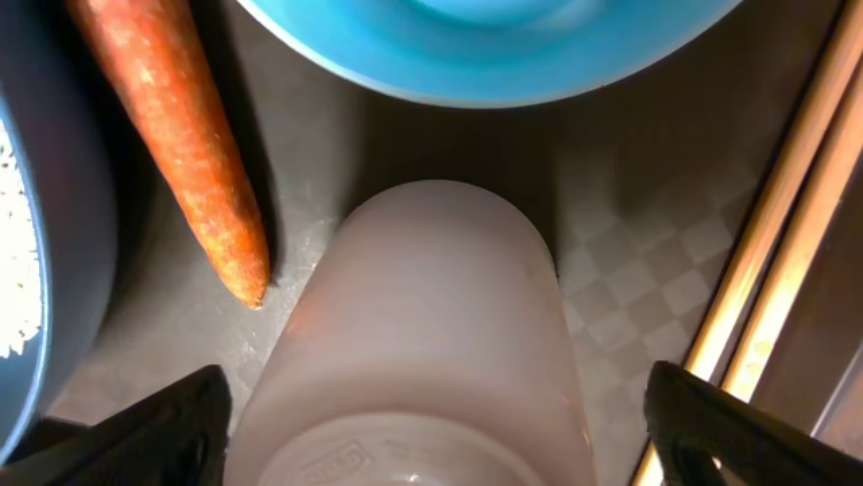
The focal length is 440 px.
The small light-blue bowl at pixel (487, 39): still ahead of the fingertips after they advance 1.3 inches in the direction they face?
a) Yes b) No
a
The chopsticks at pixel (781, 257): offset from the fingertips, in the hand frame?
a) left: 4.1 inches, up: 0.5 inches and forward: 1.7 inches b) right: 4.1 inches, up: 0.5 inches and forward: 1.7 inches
b
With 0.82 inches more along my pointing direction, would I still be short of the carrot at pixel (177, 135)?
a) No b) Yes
b
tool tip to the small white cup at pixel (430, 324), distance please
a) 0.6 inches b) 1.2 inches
b
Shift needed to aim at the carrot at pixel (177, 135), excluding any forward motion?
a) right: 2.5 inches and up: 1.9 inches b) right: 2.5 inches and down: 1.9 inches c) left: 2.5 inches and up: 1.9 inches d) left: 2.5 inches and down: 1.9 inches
c
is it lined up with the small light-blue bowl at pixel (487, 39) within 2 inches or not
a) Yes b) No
b
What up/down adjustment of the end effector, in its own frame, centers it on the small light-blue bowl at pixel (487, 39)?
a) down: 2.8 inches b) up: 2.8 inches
b
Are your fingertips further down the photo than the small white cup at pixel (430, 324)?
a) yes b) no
a
